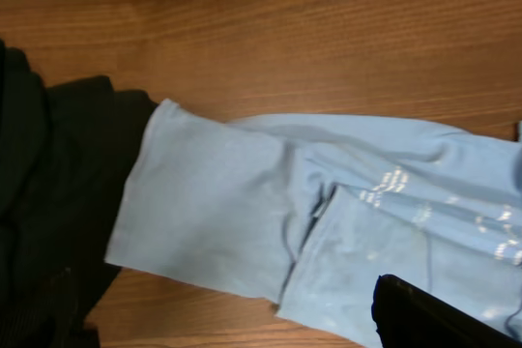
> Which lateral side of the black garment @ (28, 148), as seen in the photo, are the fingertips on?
right
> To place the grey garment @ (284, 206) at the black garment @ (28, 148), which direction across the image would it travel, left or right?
left
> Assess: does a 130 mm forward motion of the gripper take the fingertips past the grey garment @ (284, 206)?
no
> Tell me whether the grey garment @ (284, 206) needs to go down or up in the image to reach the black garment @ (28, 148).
up
